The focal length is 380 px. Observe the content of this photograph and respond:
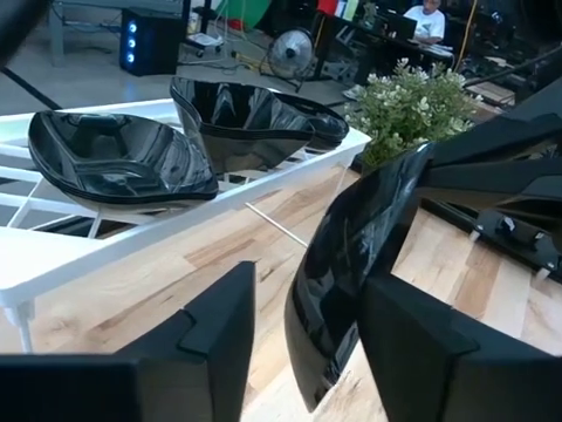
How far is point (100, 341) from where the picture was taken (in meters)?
0.31

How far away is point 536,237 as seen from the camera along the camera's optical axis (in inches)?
24.23

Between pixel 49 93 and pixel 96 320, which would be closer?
pixel 96 320

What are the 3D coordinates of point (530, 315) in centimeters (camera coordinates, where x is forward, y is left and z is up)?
(49.9, -32.7, -13.7)

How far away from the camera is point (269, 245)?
468mm

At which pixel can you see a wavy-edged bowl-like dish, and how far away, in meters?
(117, 158), 0.219 meters

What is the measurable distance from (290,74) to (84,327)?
3797 millimetres

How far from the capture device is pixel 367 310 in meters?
0.09

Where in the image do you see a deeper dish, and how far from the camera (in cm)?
(251,117), 32.7 cm

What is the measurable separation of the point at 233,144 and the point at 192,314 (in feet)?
0.62

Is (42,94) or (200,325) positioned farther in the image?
(42,94)

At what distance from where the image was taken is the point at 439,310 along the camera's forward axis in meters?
0.07

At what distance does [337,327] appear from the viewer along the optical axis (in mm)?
106

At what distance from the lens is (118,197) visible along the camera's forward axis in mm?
183

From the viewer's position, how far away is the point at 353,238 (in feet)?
0.37

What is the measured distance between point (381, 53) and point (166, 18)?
2.17m

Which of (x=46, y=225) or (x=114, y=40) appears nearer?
(x=46, y=225)

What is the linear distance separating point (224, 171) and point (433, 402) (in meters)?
0.22

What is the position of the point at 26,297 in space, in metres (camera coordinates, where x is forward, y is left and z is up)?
(0.151, 0.104, -0.035)
